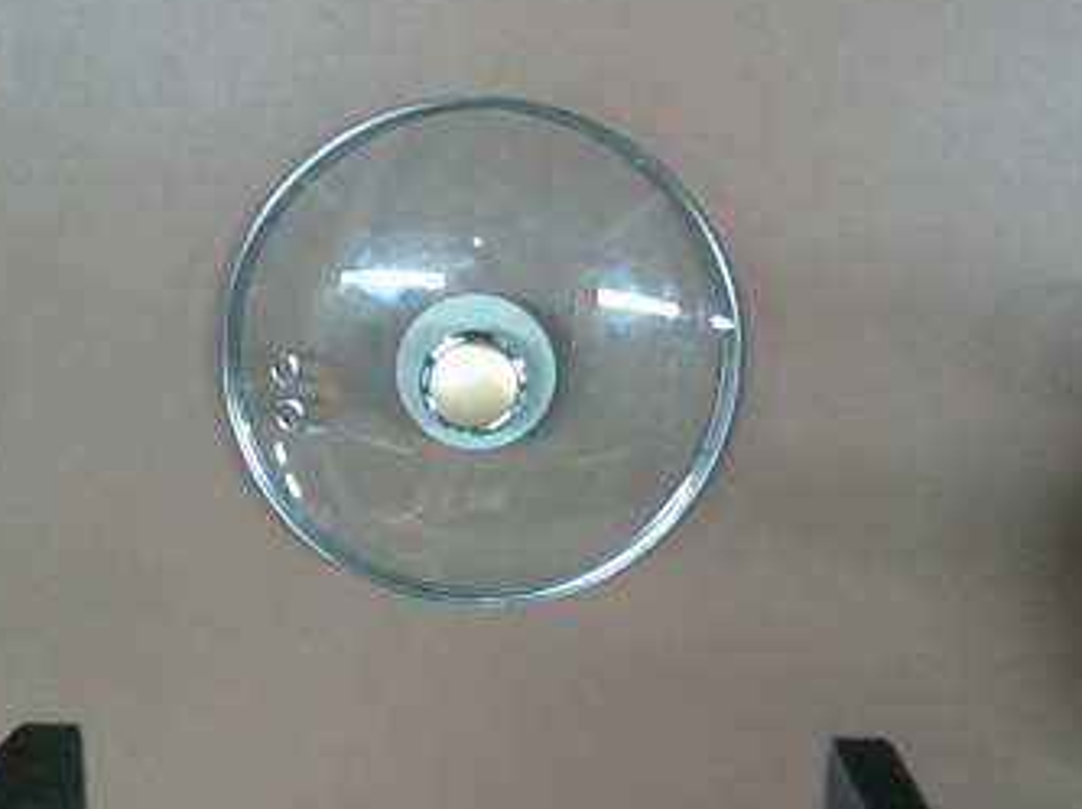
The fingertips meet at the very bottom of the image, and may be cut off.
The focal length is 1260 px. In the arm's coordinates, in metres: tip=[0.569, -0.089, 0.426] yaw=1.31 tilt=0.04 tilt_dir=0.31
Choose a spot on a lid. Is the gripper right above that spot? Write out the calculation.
Lid: at (485, 329)
Spot straight below the gripper: (495, 373)
Error right in the image ~ -0.005 m
Error up in the image ~ 0.017 m
Image right, in the arm's axes = (cos(yaw), sin(yaw)) = (cos(1.31), sin(1.31)) = (0.258, 0.966)
Image up, in the arm's axes = (-sin(yaw), cos(yaw)) = (-0.966, 0.258)
Move = error right * image right + error up * image up = -0.005 * (0.258, 0.966) + 0.017 * (-0.966, 0.258) = (-0.018, 0.000) m
Target = tip + move = (0.569, -0.089) + (-0.018, 0.000) = (0.551, -0.089) m
Distance to move = sqrt((-0.018)**2 + 0.000**2) = 0.018 m
Lined up (within 0.02 m)? 0.018 < 0.02, so yes
